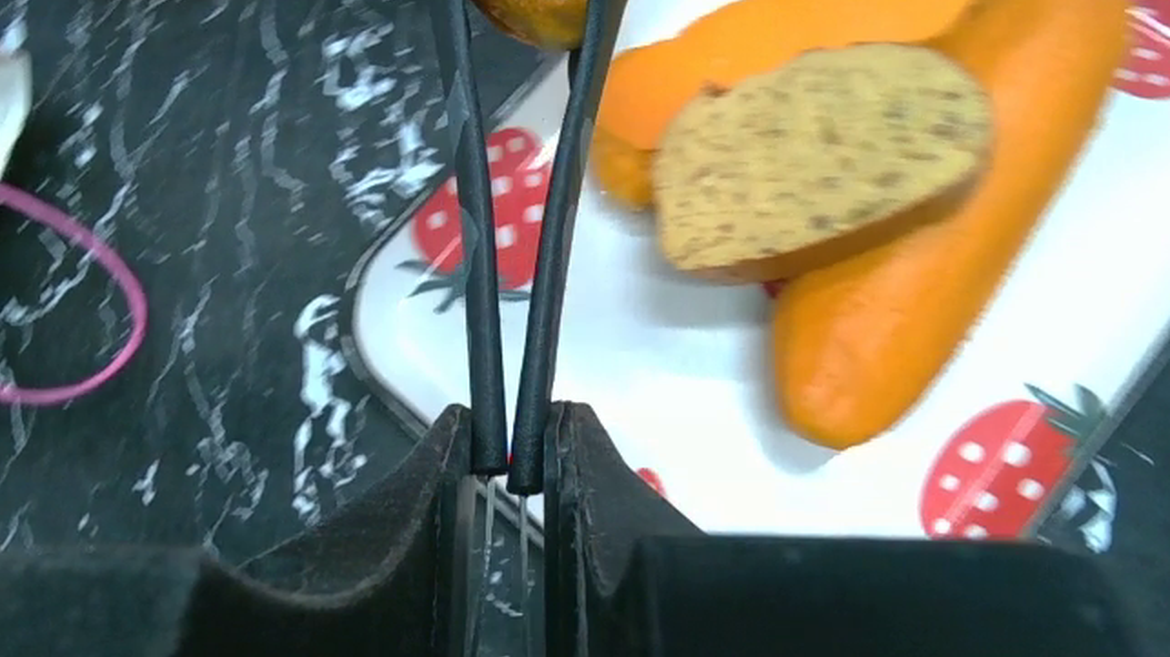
> With the brown slice at (821, 157) as the reference, is the tray at (967, 472) down or up on screen?
Down.
> Picture the camera frozen in place: which way must the brown slice at (821, 157) move to reach the horizontal centre of the image?
Left.
> To sit in the horizontal centre of the image, should the tray at (967, 472) move right or left?
Left.
